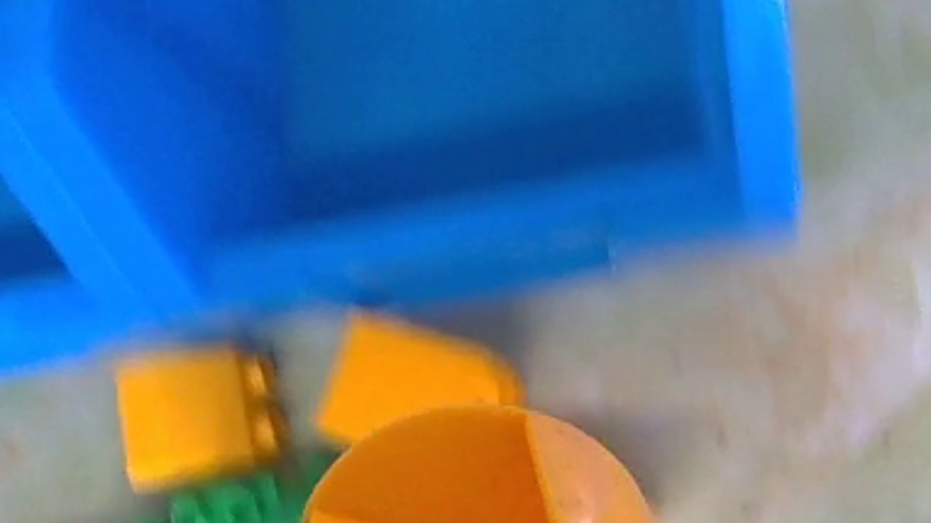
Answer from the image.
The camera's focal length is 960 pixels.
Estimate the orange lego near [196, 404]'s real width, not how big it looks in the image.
4.2 centimeters
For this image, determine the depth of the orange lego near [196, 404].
25.8 centimeters
